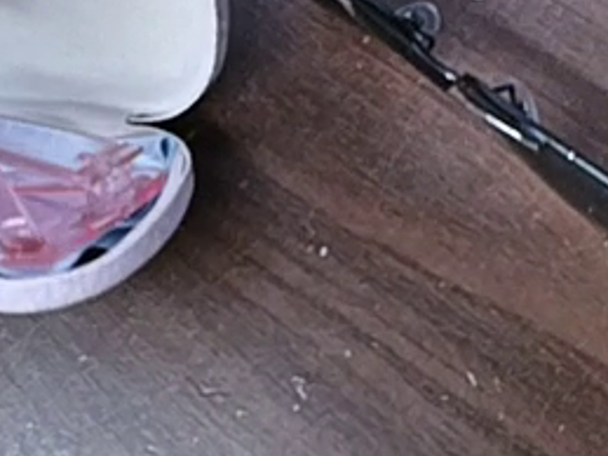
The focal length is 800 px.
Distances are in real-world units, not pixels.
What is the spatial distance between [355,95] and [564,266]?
0.201 ft

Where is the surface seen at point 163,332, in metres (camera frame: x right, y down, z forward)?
(-0.032, 0.024, 0.179)

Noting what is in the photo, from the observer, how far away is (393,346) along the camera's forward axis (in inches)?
6.43

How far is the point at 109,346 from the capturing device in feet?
0.60

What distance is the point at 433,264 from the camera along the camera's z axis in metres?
0.17

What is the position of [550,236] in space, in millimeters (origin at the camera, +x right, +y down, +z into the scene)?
(51, 1, 161)

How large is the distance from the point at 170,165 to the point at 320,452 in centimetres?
6.8

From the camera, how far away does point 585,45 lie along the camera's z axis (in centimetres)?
17.1

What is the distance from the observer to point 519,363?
0.15m

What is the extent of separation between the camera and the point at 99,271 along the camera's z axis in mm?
153

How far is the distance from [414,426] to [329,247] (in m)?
0.04

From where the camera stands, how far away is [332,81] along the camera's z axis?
0.609ft

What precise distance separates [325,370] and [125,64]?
0.09 meters

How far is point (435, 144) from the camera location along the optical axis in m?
0.17

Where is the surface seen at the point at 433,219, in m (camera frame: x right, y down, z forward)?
(0.028, -0.002, 0.169)

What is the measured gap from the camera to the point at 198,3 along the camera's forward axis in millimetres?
169

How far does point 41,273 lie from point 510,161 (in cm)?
10.0

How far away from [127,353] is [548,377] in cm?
9.4
